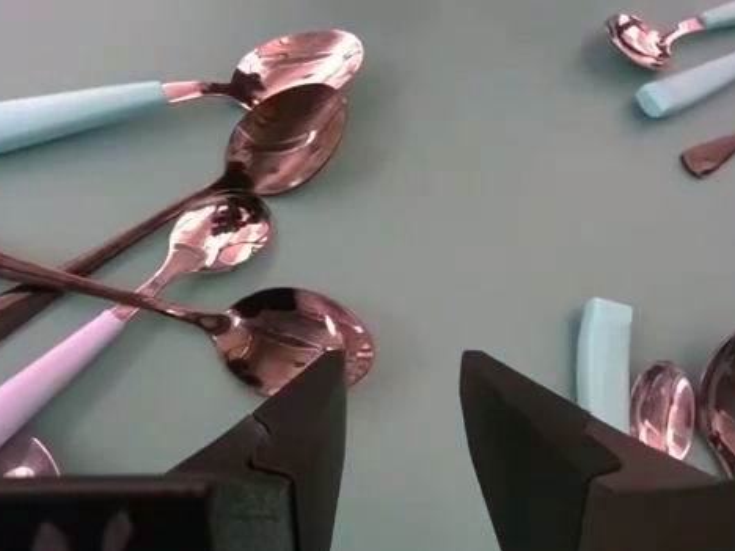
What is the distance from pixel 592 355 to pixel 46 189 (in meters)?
0.217

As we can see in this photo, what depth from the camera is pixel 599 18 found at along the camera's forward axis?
29.0 cm

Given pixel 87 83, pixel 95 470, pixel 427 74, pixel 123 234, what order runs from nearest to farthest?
pixel 95 470 < pixel 123 234 < pixel 87 83 < pixel 427 74

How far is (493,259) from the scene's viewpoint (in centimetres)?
21.7

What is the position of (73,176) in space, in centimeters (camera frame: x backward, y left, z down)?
(-18.8, 11.1, -3.7)

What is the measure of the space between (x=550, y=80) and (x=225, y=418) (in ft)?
0.741

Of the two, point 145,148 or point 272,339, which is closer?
point 272,339

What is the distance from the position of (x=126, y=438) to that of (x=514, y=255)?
0.165 m

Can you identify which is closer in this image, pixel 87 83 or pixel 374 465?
pixel 374 465

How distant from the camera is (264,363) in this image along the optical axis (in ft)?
0.554

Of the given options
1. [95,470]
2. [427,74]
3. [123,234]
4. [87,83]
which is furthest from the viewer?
[427,74]

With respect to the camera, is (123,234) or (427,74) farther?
(427,74)

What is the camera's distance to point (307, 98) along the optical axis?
21.1cm

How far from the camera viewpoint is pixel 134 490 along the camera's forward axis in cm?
3.5

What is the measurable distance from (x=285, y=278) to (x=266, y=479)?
0.141 meters

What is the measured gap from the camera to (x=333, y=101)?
0.212 m

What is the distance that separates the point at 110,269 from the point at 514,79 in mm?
207

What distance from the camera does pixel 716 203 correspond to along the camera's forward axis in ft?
0.850

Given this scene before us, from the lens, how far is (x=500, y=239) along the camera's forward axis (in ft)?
0.728

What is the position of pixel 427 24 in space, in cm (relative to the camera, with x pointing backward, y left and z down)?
(-25.8, -3.0, -12.7)

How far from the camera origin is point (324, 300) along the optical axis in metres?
0.178

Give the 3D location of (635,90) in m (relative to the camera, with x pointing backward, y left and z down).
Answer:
(-0.275, -0.144, -0.100)

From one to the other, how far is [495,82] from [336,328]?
0.520ft
